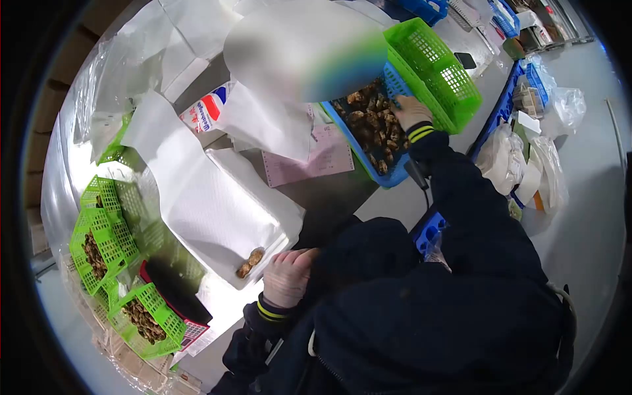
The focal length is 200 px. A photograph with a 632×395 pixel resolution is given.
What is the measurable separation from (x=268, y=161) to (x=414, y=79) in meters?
0.44

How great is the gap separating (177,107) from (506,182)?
2.08 metres

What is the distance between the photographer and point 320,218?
588mm

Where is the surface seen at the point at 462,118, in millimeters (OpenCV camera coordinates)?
(399, -242, 487)

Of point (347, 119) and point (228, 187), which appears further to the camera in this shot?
point (347, 119)

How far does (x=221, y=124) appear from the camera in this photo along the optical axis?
1.439 ft

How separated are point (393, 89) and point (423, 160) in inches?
9.36

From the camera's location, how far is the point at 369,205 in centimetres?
109.5

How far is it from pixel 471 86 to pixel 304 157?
58.6 cm

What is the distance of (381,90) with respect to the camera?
50.2 centimetres

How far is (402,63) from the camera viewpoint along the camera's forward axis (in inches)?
16.26

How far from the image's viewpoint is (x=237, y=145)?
1.530ft

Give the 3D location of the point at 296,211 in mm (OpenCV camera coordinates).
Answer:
(-87, 35, 502)

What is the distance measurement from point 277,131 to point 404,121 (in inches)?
12.23

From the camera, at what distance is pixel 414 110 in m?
0.38

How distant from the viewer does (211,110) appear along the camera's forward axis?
428 millimetres

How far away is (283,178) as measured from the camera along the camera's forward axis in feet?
1.71

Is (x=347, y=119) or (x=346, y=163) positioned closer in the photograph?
(x=347, y=119)

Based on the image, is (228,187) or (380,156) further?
(380,156)

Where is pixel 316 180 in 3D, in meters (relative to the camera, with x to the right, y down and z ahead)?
(-0.043, -0.049, 0.584)

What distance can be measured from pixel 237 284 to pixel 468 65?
1157mm
